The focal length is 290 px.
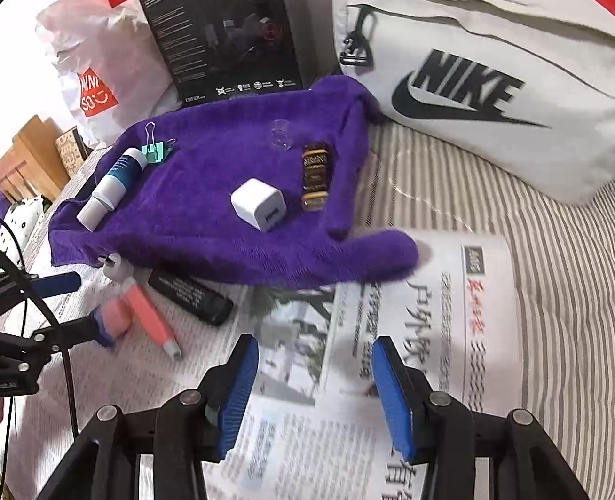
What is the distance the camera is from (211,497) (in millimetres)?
111

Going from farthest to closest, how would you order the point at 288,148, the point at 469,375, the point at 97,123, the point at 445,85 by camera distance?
the point at 97,123 > the point at 288,148 > the point at 445,85 > the point at 469,375

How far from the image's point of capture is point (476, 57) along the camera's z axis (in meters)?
0.161

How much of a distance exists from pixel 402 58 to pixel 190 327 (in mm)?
278

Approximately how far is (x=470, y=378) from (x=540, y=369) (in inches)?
2.04

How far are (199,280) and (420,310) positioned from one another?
155 millimetres

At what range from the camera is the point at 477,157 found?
23.3 cm

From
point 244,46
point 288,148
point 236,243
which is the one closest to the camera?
point 236,243

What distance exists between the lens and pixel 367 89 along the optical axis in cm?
25.3

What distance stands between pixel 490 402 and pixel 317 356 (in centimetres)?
10.4

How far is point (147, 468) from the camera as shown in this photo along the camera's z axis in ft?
0.401

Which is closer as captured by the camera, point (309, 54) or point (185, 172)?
point (185, 172)

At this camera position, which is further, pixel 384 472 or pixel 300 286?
pixel 300 286

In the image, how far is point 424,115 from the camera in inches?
9.03

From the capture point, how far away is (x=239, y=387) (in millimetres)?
86

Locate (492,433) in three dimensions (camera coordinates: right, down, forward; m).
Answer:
(0.053, 0.052, 0.058)

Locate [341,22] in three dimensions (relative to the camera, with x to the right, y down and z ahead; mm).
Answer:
(32, -236, 230)

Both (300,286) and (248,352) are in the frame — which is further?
(300,286)

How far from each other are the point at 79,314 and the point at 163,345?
131 mm

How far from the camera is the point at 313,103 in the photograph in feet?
0.913

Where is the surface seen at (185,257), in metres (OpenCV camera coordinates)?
(-0.084, 0.004, 0.187)

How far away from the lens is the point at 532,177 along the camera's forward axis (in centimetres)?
19.2

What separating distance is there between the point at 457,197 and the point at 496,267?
7.4cm
